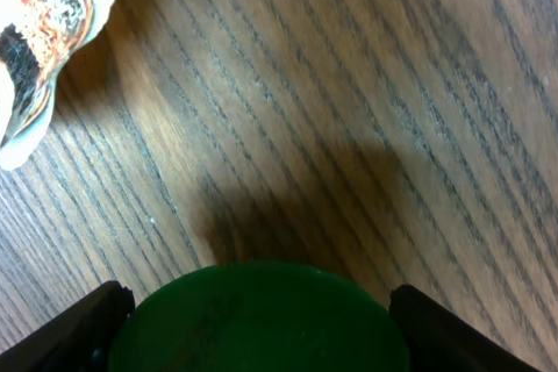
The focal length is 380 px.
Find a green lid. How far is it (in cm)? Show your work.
Location: (257, 317)
Endpoints: (130, 319), (388, 317)
Size in the image = √((388 − 130)² + (319 − 317)²) = 258 px
Real size ≈ 5.9 cm
Distance from the camera = focal length × real size ÷ size in the image = 380 × 5.9 ÷ 258 = 8.7 cm
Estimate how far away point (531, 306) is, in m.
0.115
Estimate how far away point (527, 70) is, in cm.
9.7
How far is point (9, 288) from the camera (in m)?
0.133
